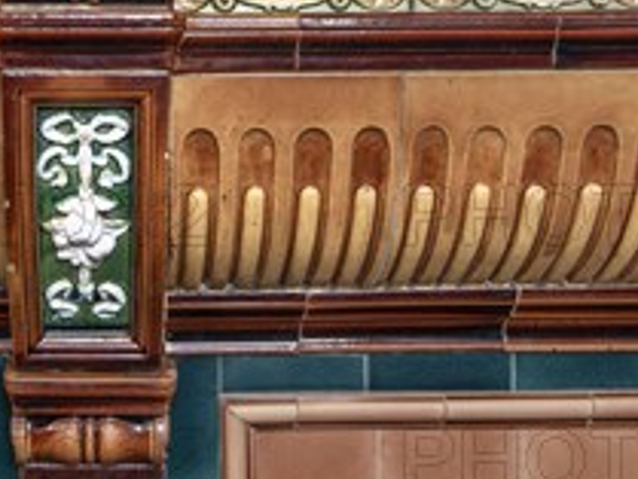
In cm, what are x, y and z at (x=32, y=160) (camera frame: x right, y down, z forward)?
(-36, -10, 191)

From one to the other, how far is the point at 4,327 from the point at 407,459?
0.60 m

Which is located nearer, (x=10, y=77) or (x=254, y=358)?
(x=10, y=77)

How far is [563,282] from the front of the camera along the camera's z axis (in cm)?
221

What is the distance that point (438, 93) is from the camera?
2.00m

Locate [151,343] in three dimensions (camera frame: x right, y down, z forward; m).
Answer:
(-0.22, 0.14, 2.01)

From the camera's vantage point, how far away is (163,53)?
189 cm

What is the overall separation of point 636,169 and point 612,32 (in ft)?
0.61

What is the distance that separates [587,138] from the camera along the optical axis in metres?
2.06

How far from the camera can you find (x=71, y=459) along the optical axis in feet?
6.67

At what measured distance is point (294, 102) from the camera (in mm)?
1980

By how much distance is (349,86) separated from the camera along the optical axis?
78.1 inches

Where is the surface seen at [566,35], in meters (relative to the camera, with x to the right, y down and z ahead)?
(0.30, -0.25, 2.00)

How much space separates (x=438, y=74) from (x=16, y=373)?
2.17ft

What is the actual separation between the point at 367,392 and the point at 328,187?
35 centimetres

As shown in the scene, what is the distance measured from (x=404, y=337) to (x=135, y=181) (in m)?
0.50

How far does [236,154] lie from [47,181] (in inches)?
9.7

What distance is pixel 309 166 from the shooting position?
2.02 m

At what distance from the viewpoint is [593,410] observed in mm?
2262
